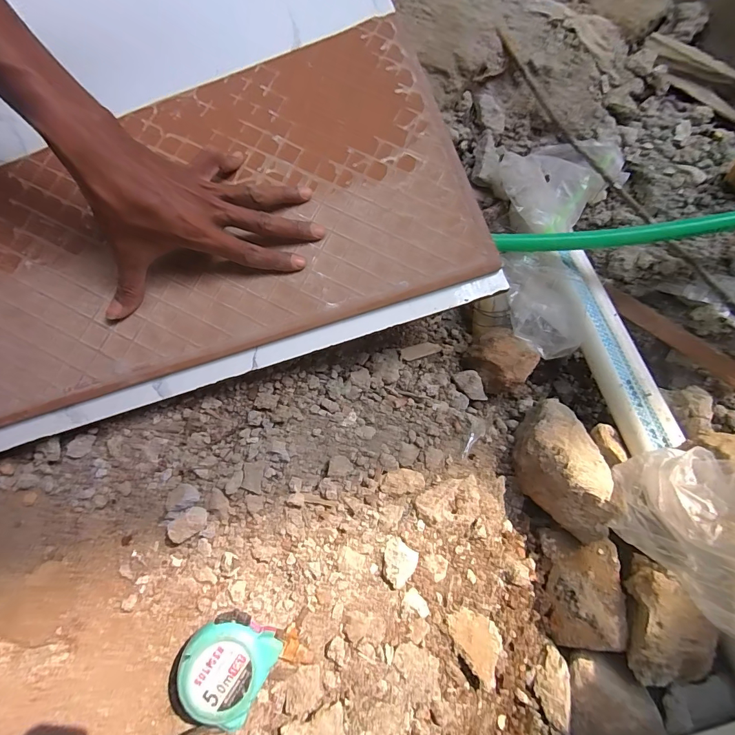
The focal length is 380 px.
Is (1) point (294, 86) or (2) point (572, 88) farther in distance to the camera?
(2) point (572, 88)

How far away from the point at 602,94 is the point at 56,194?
25.22 inches

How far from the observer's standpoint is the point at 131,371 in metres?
0.336

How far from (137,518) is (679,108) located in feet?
2.571

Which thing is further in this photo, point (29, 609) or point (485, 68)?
point (485, 68)

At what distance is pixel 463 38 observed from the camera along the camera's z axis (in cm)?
47.5

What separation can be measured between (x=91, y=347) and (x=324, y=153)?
0.280m

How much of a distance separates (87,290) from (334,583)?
1.133 ft

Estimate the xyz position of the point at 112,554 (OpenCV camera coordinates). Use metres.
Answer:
(-0.222, 0.163, 0.334)

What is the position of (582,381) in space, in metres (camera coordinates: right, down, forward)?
(0.280, 0.018, 0.502)

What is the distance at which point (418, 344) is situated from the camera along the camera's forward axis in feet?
1.467

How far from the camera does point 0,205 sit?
1.189 ft

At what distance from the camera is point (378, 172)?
1.214 ft

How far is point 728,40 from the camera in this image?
0.485 m

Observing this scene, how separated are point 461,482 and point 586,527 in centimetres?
12.3

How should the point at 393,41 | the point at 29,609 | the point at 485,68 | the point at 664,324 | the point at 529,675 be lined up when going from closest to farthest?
the point at 29,609, the point at 529,675, the point at 393,41, the point at 664,324, the point at 485,68

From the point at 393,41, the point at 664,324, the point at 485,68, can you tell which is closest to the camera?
the point at 393,41

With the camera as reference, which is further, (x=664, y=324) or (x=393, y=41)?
(x=664, y=324)

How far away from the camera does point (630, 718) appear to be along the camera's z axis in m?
0.334

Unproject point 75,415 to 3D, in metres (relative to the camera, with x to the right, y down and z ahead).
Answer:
(-0.257, 0.042, 0.338)

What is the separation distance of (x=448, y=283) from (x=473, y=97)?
12.75 inches

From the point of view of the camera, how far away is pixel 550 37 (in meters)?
0.496

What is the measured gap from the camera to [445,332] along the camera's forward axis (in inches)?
18.53
